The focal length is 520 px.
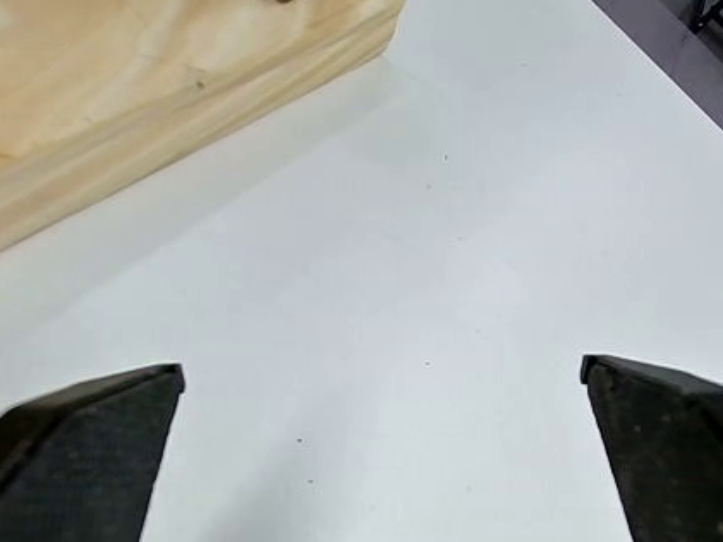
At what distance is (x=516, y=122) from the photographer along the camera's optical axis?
10.22 inches

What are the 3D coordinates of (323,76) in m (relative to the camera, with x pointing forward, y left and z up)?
(0.218, 0.015, 0.077)

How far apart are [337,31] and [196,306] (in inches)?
4.90

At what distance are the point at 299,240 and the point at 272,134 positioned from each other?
4.3cm

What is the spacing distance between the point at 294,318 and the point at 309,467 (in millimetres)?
44

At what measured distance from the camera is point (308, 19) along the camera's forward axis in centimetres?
20.1

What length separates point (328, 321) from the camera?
6.31 inches

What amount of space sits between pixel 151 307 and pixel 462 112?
16.8cm

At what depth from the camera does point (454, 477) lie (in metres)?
0.148

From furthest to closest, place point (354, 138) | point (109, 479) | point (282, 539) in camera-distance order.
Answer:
point (354, 138) > point (282, 539) > point (109, 479)

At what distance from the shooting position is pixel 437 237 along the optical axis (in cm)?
19.7

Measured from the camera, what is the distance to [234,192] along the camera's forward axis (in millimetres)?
168

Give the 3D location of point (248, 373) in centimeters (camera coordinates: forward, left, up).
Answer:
(14.1, 3.1, -2.8)

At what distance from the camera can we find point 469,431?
0.520 ft

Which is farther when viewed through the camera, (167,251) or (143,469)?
(167,251)

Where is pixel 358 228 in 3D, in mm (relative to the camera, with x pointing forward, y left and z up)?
(183, 1, 14)

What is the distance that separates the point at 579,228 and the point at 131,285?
189 millimetres

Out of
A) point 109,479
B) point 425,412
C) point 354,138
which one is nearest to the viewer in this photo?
point 109,479

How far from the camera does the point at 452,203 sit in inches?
8.31

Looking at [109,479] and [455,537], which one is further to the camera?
[455,537]

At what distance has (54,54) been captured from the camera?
144 mm
